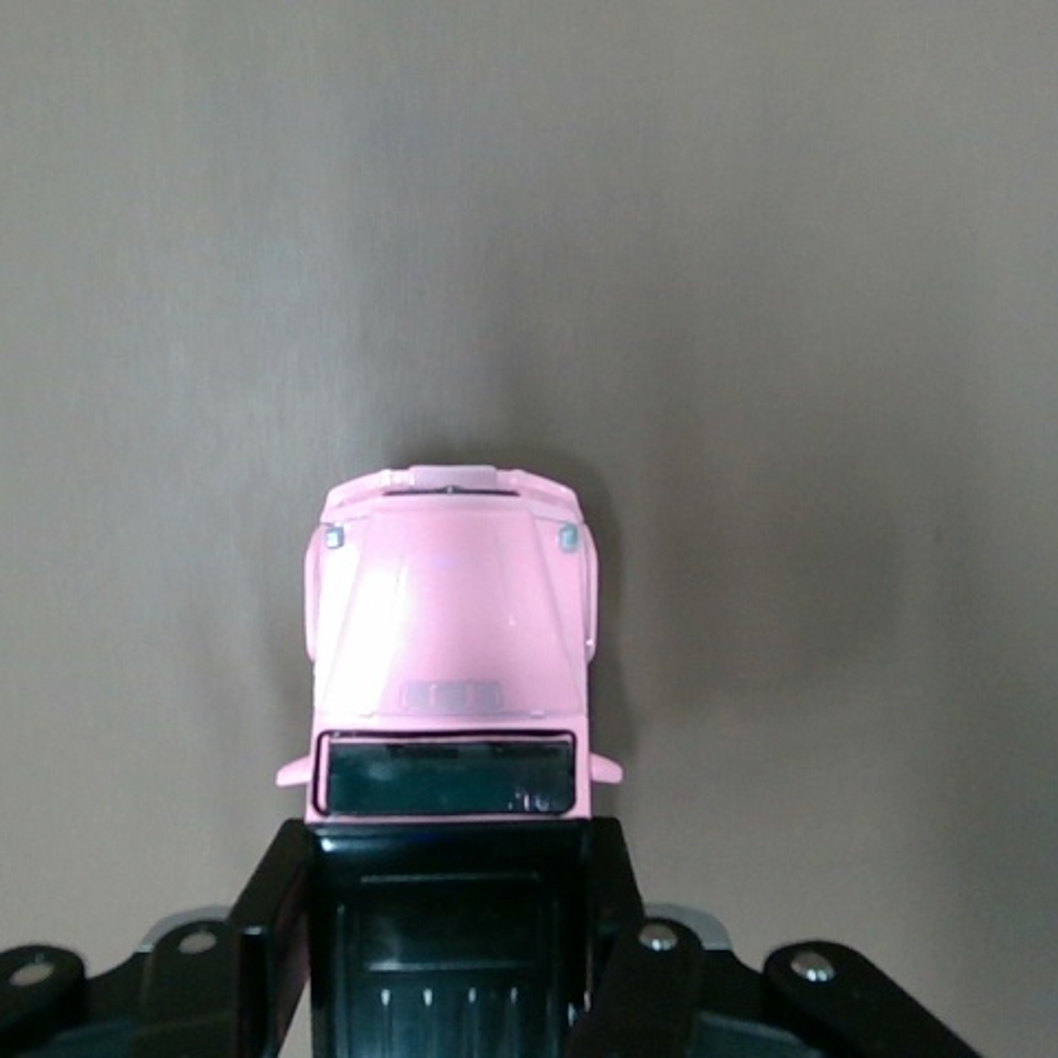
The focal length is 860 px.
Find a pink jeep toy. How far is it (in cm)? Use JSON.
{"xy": [448, 574], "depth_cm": 14.1}
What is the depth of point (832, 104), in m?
0.18
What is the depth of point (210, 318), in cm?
18.7
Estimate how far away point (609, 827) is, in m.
0.15
